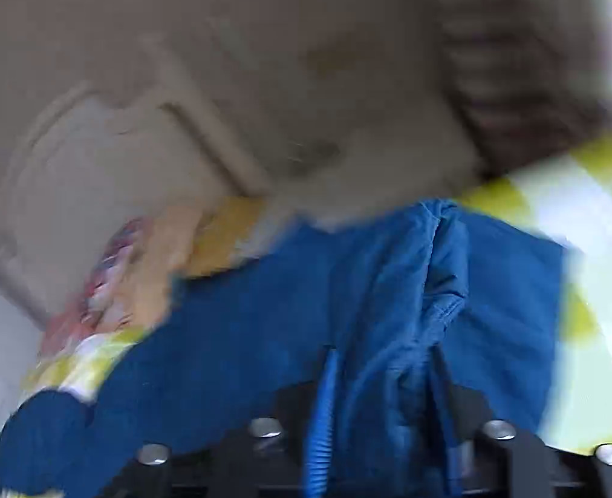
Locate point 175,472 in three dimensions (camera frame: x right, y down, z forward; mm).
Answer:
(-31, 47, 67)

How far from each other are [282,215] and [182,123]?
0.46 meters

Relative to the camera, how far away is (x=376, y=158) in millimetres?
763

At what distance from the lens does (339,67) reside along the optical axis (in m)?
0.88

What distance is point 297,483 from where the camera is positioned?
6.0 centimetres

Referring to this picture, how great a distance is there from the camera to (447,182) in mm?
610

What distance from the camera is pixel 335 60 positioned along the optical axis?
2.852ft

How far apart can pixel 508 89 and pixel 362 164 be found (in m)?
0.34

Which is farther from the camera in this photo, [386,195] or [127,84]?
[127,84]

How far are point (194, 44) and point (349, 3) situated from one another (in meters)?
0.42

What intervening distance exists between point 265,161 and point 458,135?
0.58 metres

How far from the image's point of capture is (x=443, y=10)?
54.2 cm

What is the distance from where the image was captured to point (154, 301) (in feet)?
2.88

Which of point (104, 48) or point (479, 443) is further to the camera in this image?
point (104, 48)

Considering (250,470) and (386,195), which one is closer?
(250,470)

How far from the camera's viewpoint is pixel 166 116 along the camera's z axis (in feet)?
3.23

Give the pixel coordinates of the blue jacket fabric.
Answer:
[406, 326]

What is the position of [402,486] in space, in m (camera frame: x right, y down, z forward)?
(0.024, 0.066, 0.086)
